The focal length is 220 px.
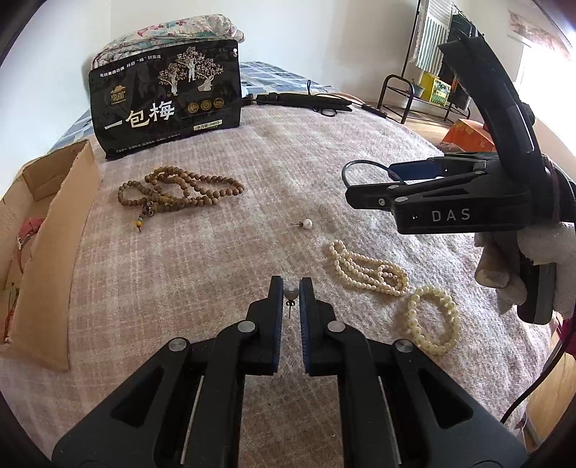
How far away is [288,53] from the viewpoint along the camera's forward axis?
1.288m

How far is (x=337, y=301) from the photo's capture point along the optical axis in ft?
0.496

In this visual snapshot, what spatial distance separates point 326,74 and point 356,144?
1681 millimetres

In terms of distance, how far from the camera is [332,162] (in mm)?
276

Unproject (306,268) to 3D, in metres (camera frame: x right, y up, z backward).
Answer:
(0.014, -0.032, -0.167)

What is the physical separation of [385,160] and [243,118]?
0.824ft

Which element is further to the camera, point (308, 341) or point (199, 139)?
point (199, 139)

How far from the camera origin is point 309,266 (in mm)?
169

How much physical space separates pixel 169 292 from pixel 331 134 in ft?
1.076

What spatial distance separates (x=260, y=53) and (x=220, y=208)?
5.223ft

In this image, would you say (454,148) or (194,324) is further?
(454,148)

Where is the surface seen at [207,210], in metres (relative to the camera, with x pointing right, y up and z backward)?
(-0.076, 0.016, -0.198)

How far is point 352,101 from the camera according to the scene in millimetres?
545

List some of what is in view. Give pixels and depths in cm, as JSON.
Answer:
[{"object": "small pearl stud earring", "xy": [291, 292], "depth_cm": 14.1}]

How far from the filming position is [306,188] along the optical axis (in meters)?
0.233

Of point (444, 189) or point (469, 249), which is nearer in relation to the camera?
point (444, 189)

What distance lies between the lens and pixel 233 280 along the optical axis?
153 mm

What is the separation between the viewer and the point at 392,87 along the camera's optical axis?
5.362ft
